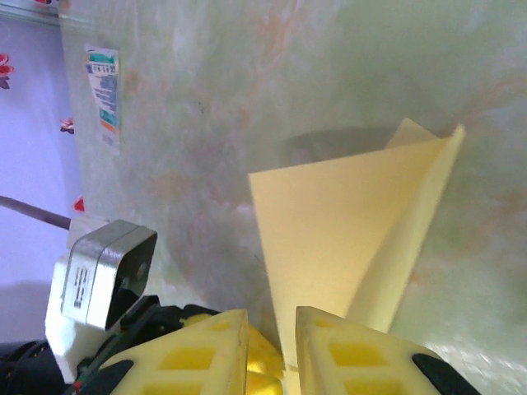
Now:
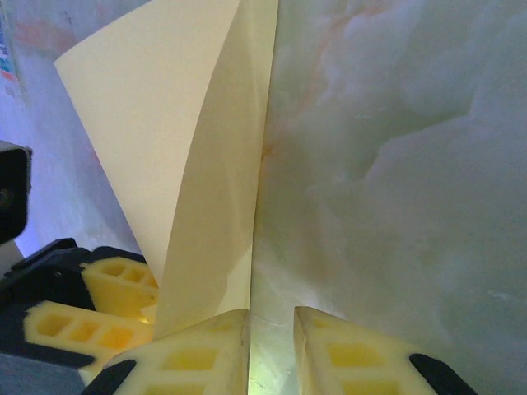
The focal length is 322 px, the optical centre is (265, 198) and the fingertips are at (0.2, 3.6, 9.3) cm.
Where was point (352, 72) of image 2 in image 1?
[517, 246]
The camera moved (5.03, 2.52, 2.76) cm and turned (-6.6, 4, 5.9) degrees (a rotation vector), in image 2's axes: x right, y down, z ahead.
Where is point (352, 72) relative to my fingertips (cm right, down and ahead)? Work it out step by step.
In image 1: (517, 246)
Lens distortion: small
With the camera's turn undone = (517, 246) rotated by (6.6, -4, -5.9) degrees = (483, 184)
Disparity in x = 483 - 352 = 131 px
Pixels from centre = 483 - 265 = 218 px
Depth = (focal length × move right - pixels from centre × move ahead) / disparity = (322 × 5.03 - 218 × 2.76) / 131 = (1619.66 - 601.68) / 131 = 1017.98 / 131 = 7.8 cm
Right of the camera = (x - centre x) × depth / focal length = (352 - 265) × 7.8 / 322 = 2.1 cm
Down from the camera = (y - centre y) × depth / focal length = (72 - 198) × 7.8 / 322 = -3.1 cm
From the fingertips = (right, down, depth) - fingertips = (2.1, -3.1, 7.8) - (0.2, 3.6, 9.3) = (1.9, -6.7, -1.5) cm
Is that point where the fingertips would close? no
